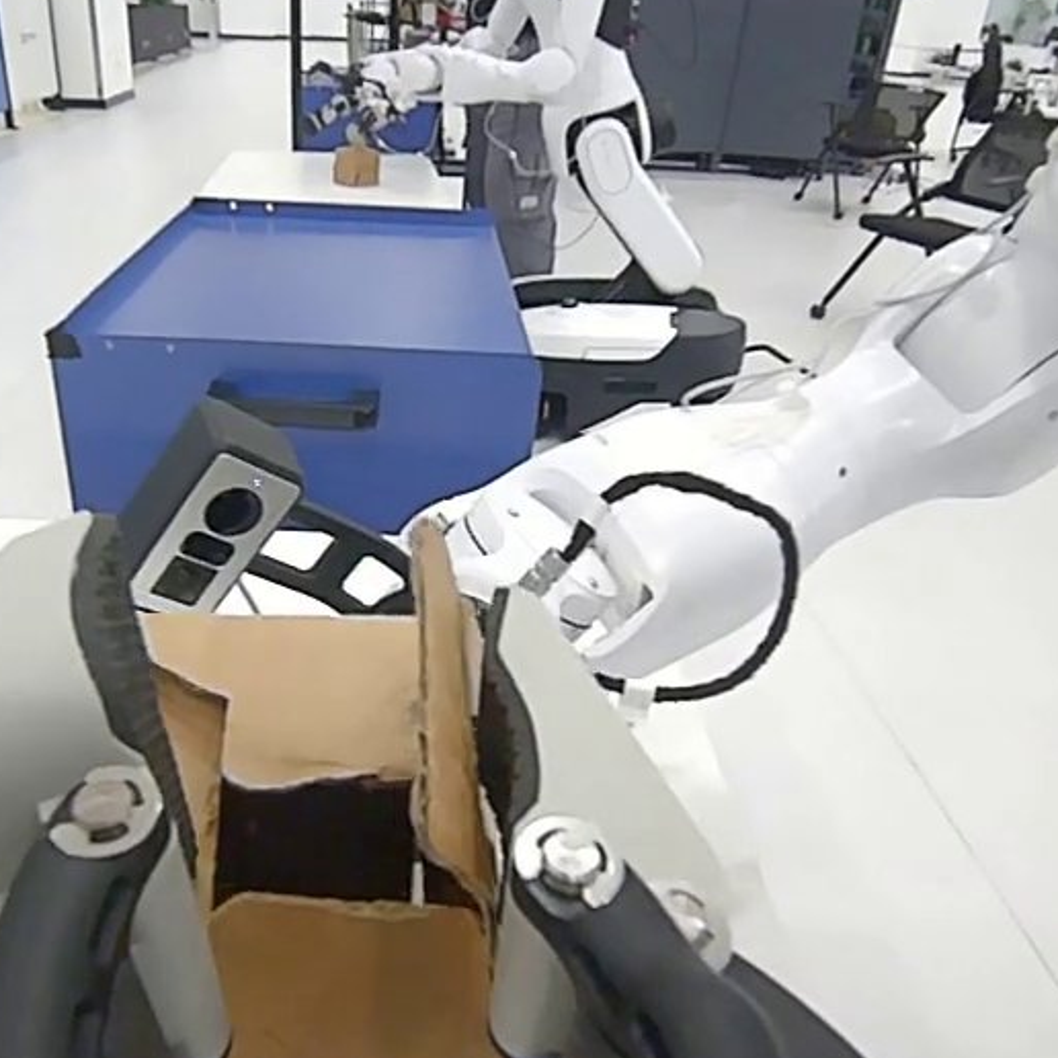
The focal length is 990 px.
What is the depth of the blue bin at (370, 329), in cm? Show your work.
True size ≈ 40.3 cm
Opposite edges: (49, 356), (539, 376)
Size in pixels = √((539 − 49)² + (376 − 356)²) = 490 px
Distance = focal length × true size ÷ size in pixels = 990 × 40.3 ÷ 490 = 81.4 cm
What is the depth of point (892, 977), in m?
1.284
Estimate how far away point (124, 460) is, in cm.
84.9
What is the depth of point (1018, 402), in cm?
44.2
